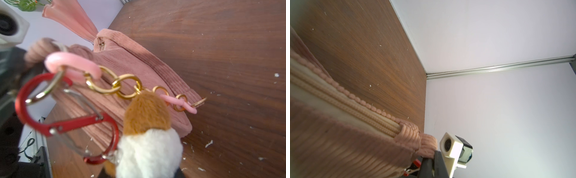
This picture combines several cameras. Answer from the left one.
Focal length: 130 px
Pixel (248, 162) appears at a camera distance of 6.0 inches.
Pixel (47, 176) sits 14.0 inches from the camera.
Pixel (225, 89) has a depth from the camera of 7.9 inches.
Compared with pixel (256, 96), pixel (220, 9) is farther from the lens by 4.2 inches.
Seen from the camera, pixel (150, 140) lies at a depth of 2.7 inches.
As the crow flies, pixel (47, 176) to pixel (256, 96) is 19.9 inches.
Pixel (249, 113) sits 6.7 inches from the camera.
